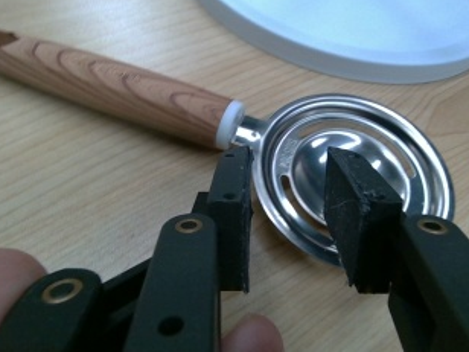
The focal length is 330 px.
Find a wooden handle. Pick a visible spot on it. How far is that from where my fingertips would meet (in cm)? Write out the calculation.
Where the fingertips would meet: at (285, 175), depth ~ 11.2 cm
Wooden handle: at (93, 81), depth ~ 12.0 cm
Ahead = object depth - fingertip depth = 12.0 - 11.2 = 0.8 cm
Right of the fingertips ~ -6.9 cm
Down from the fingertips ~ -3.4 cm
Straight-line distance = sqrt(ahead**2 + right**2 + down**2) = sqrt(0.8**2 + (-6.9)**2 + (-3.4)**2) = 7.7 cm
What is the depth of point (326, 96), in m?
0.126
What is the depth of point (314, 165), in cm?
11.1
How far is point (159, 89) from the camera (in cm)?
11.8
